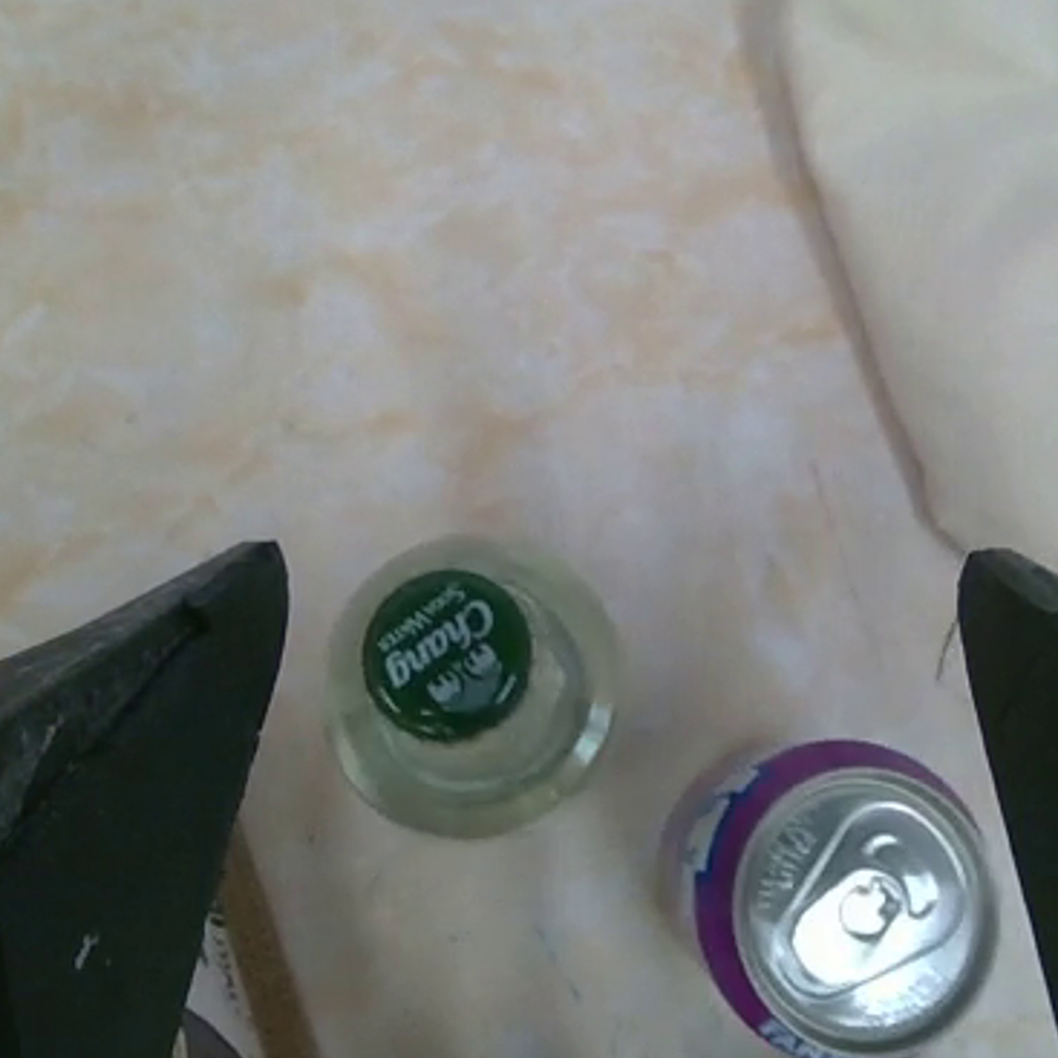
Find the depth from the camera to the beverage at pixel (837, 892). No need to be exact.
The beverage at pixel (837, 892) has a depth from the camera of 224 millimetres.
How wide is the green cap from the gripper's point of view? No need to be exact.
In reality, the green cap is 27 millimetres wide.
